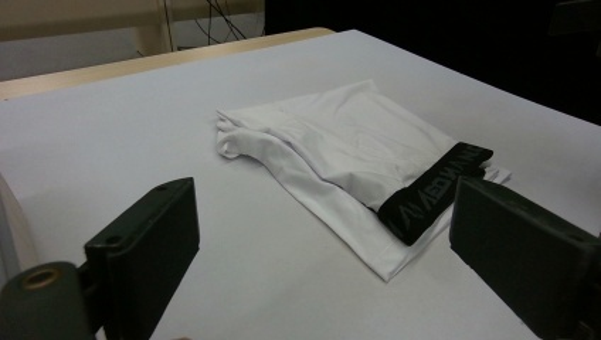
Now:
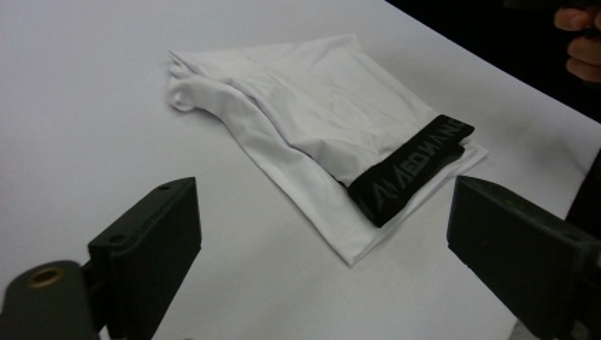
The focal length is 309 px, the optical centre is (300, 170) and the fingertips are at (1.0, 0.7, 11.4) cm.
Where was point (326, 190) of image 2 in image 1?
[358, 216]
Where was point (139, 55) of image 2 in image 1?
[192, 116]
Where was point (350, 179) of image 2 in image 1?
[378, 204]
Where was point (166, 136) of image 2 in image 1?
[218, 180]
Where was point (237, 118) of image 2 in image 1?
[276, 160]
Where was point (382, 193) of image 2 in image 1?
[408, 213]
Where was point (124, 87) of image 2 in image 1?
[181, 142]
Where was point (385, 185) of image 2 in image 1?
[411, 207]
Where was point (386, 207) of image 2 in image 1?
[413, 226]
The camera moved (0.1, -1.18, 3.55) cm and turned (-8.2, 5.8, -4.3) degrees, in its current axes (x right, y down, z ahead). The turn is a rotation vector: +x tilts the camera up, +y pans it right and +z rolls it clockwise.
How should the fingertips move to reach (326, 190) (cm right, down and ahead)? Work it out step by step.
Same point in image 1: (358, 216)
Lens distortion: small
Without the rotation = (358, 216) rotated by (8.2, -5.8, 4.3) degrees = (324, 174)
Shift in y = 174 - 190 = -16 px
Pixels from centre = 174 - 170 = 4 px
Depth = (focal length * move down - pixels from centre * move ahead) / shift = (309 * (-1.18) - 4 * 3.55) / (-16) = (-364.62 - 14.2) / (-16) = -378.82 / (-16) = 23.7 cm
Right of the camera = (x - centre x) * depth / focal length = (326 - 300) * 23.7 / 309 = 2.0 cm
Down from the camera = (y - centre y) * depth / focal length = (190 - 170) * 23.7 / 309 = 1.5 cm
Offset = (right, down, depth) - fingertips = (2.0, 1.5, 23.7) - (1.0, 0.7, 11.4) = (1.0, 0.8, 12.3) cm
Is that point where the fingertips would close? no
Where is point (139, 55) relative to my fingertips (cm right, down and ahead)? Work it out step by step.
Same point in image 1: (192, 116)
Lens distortion: small
Without the rotation = (192, 116) rotated by (8.2, -5.8, 4.3) degrees = (157, 56)
Shift in x = 157 - 139 = 18 px
Pixels from centre = 157 - 300 = -143 px
Depth = (focal length * move right - pixels from centre * move ahead) / shift = (309 * 0.1 - (-143) * 3.55) / 18 = (30.9 - (-507.65)) / 18 = 538.55 / 18 = 29.9 cm
Right of the camera = (x - centre x) * depth / focal length = (139 - 300) * 29.9 / 309 = -15.6 cm
Down from the camera = (y - centre y) * depth / focal length = (55 - 170) * 29.9 / 309 = -11.1 cm
Offset = (right, down, depth) - fingertips = (-15.6, -11.1, 29.9) - (1.0, 0.7, 11.4) = (-16.6, -11.8, 18.5) cm
Is that point where the fingertips would close? no
